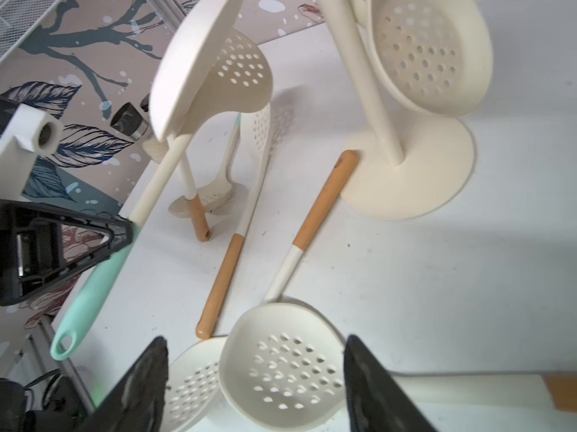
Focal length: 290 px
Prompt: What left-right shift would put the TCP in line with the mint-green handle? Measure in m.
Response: left by 0.126 m

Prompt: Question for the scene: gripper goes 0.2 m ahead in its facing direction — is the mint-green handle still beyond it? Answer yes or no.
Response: no

